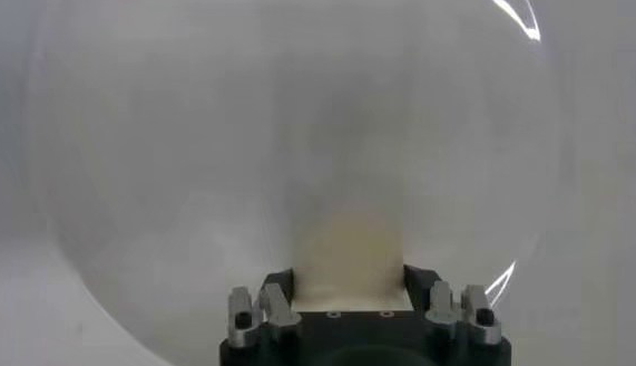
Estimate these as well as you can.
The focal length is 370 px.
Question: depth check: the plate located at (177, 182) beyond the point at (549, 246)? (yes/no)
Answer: No.

